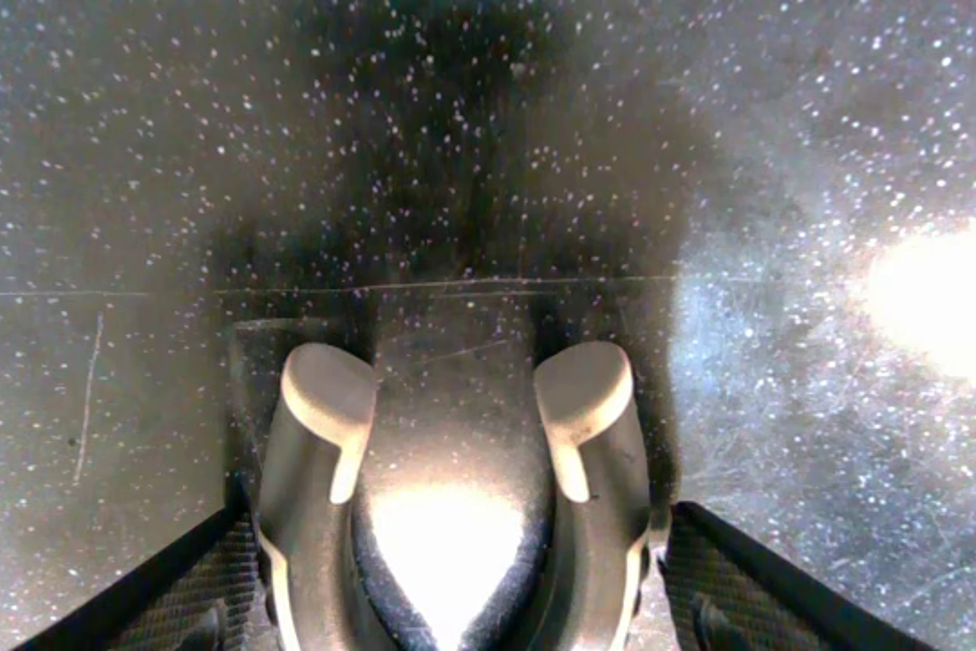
how much distance between gripper fingers and the white glare located at x=964, y=299
I need it in centimeters.
Roughly 8.7 centimetres.
Where does the thin scratch located at x=98, y=293 lie vertically with respect to the gripper's line of approach, according to the wrist camera (centimeters)?
Up by 4.5 centimetres.
how much to move the arm left or right and up or down so it lines up with the pliers located at x=322, y=454
I need it in centimeters.
Left by 1.5 centimetres / up by 2.6 centimetres.
Is the thin scratch located at x=98, y=293 positioned to the left or right of the gripper in this frame?
Left.
